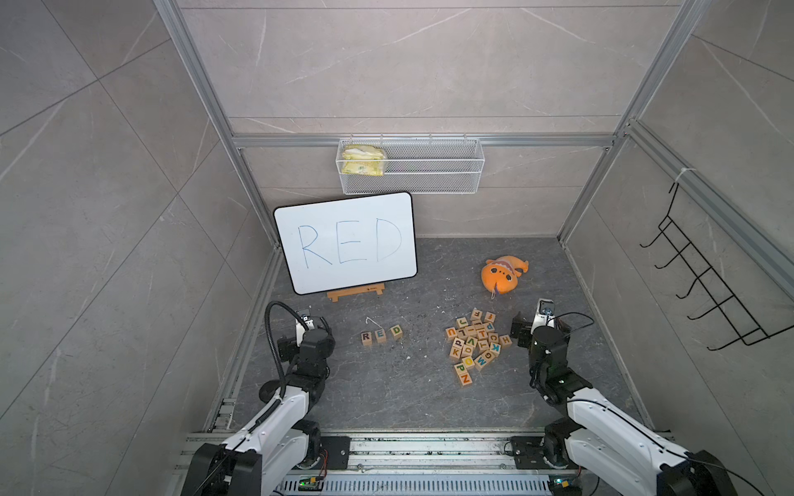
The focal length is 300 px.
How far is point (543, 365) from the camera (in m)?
0.659
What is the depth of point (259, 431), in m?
0.484
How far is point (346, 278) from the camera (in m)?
0.979
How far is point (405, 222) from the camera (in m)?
0.955
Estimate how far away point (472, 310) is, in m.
1.003
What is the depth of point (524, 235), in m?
1.277
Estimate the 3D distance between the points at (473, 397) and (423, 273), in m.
0.459
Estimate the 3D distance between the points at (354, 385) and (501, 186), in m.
0.831
